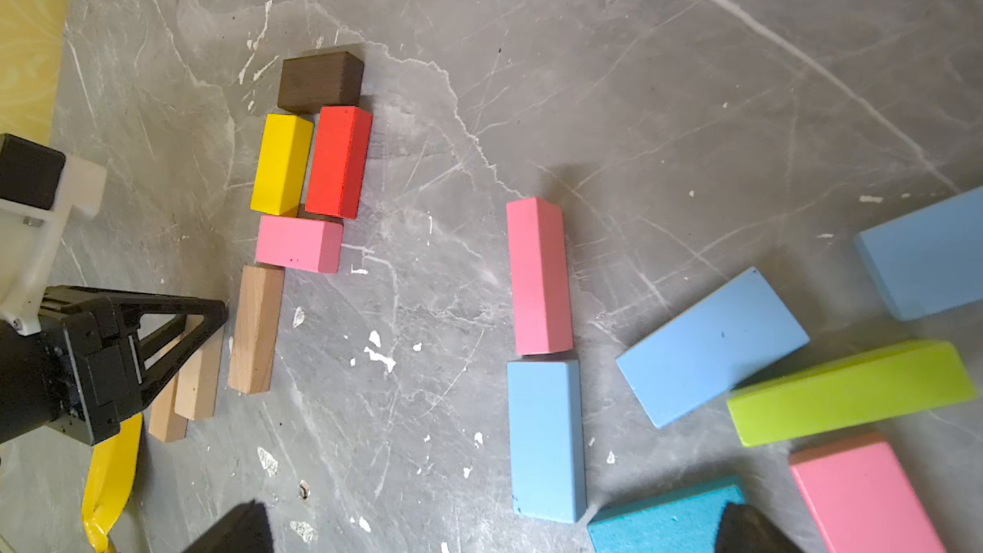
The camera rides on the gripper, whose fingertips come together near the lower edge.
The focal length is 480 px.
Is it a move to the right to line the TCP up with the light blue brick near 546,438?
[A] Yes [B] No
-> [A] Yes
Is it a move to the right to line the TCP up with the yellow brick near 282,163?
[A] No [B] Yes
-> [A] No
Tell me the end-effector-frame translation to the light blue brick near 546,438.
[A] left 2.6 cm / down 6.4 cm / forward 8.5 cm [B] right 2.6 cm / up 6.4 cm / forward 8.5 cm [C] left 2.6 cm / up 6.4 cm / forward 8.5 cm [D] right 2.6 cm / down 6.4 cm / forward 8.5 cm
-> [D] right 2.6 cm / down 6.4 cm / forward 8.5 cm
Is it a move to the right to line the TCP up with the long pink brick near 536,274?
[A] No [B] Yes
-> [B] Yes
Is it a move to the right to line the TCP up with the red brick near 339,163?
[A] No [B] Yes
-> [A] No
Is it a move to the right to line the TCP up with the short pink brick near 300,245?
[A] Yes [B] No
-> [B] No
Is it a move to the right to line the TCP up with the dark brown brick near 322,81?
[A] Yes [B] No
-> [B] No
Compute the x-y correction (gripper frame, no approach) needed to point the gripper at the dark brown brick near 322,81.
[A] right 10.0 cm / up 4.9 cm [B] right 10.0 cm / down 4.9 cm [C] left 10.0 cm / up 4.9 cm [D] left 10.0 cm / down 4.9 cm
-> [C] left 10.0 cm / up 4.9 cm
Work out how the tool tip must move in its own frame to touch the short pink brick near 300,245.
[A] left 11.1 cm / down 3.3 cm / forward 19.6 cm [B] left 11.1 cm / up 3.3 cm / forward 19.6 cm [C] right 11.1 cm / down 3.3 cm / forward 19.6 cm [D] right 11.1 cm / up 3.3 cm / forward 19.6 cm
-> [A] left 11.1 cm / down 3.3 cm / forward 19.6 cm
